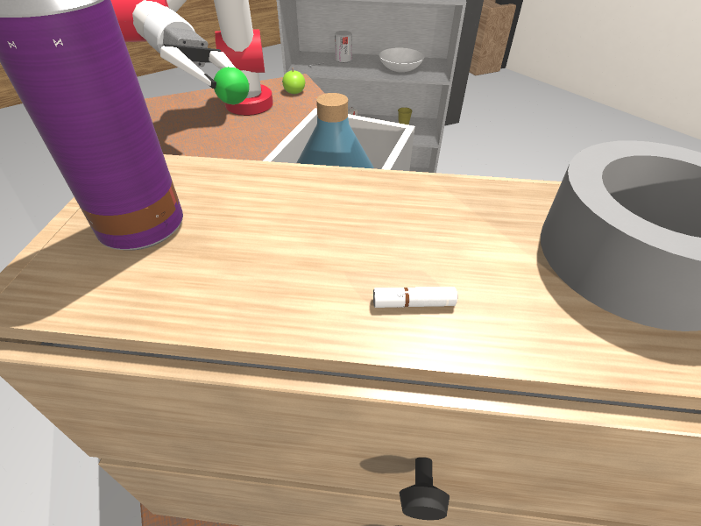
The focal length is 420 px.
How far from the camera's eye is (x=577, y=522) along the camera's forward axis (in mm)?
298

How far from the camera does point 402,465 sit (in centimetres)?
25.7

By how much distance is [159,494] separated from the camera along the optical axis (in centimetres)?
36.3

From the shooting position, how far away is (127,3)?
2.449 ft

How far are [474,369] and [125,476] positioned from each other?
300 mm

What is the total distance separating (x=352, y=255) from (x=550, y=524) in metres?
0.246

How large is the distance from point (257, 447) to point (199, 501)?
0.154 m

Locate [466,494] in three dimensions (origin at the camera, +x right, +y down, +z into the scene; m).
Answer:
(0.078, 0.155, 0.281)

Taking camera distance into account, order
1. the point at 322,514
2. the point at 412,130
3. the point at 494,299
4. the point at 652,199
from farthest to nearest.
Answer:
1. the point at 412,130
2. the point at 322,514
3. the point at 652,199
4. the point at 494,299

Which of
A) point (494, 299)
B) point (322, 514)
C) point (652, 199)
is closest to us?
point (494, 299)

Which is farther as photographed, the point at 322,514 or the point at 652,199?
the point at 322,514

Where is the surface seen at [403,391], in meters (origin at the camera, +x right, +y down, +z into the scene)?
(0.026, 0.063, 0.208)

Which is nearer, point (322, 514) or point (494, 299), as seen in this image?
point (494, 299)

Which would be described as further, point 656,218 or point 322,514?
point 322,514

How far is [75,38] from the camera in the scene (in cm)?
17.8

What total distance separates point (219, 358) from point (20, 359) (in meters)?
0.104

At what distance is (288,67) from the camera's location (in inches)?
70.04

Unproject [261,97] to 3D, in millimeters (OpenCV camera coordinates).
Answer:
(-221, -411, 1048)

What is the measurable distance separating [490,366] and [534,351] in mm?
25

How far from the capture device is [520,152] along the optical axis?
2.439 metres

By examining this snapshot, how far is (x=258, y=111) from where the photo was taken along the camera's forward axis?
105.2cm

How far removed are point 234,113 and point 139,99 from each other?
0.905m

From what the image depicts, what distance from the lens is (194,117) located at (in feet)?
3.433
